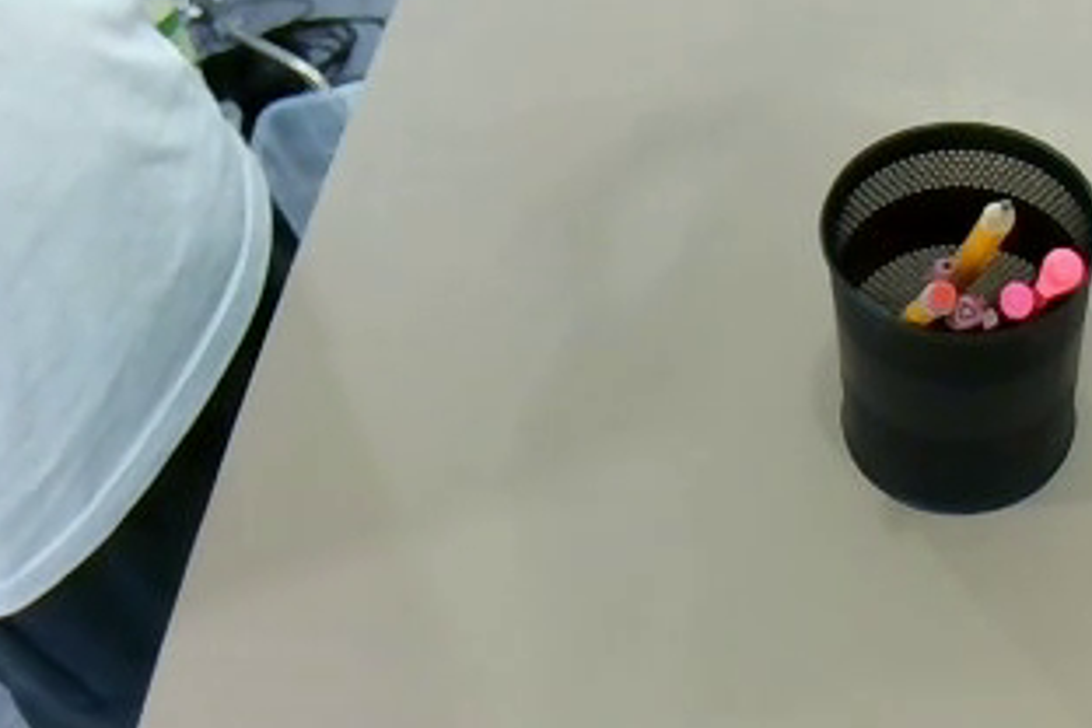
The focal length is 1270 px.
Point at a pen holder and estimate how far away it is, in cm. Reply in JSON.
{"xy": [957, 418], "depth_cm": 37.0}
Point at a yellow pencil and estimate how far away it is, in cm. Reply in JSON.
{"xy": [995, 218], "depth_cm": 35.7}
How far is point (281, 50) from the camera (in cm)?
200.9
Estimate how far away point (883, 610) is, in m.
0.41
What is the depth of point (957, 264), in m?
0.37
